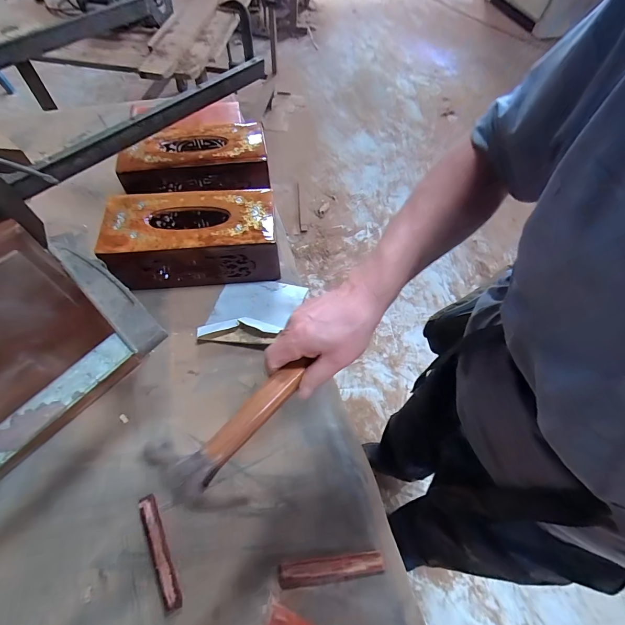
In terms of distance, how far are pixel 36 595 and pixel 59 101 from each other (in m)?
2.639

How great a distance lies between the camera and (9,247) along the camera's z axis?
271mm

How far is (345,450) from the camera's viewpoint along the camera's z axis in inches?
17.23

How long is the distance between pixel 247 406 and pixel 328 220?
5.117ft

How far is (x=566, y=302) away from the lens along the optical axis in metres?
0.216

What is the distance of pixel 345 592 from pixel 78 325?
41.8 centimetres

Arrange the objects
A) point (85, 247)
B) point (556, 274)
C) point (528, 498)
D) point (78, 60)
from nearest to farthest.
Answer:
point (556, 274) → point (528, 498) → point (85, 247) → point (78, 60)

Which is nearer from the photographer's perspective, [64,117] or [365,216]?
[64,117]

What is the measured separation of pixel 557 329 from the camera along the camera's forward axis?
0.739ft

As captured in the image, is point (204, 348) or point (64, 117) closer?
point (204, 348)

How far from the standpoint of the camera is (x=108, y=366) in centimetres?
29.2

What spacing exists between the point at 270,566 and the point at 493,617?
3.397 feet

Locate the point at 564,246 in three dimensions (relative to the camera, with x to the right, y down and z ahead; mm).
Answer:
(166, -43, 217)

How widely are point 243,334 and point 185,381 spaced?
0.349 feet

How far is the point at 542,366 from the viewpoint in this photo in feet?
0.805

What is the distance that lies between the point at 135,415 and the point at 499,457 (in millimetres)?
443

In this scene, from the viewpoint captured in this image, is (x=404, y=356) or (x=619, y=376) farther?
(x=404, y=356)

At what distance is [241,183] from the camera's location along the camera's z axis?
63.2cm

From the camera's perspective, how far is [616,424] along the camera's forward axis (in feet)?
0.636

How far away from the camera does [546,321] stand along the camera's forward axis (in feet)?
0.771

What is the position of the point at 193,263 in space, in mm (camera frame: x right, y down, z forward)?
(-185, -77, 513)

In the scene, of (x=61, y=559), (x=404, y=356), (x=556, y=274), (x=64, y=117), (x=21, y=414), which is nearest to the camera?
(x=556, y=274)

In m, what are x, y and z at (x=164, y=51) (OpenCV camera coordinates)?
(-0.440, -0.777, 0.985)
